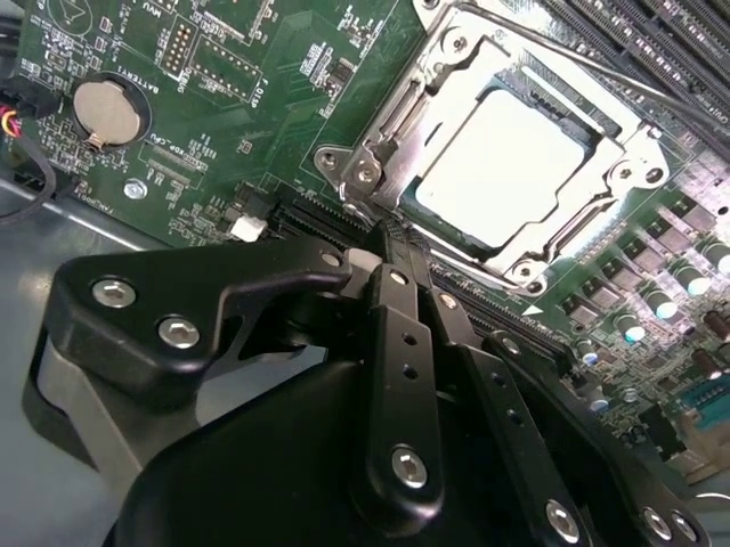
**Question:** Locate the cpu cover with one point.
**Answer:** 570,228

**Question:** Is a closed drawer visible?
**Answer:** Nope

**Question:** What's the depth of the screw post at pixel 363,173 in this frame in inches?
**Answer:** Roughly 5.8 inches

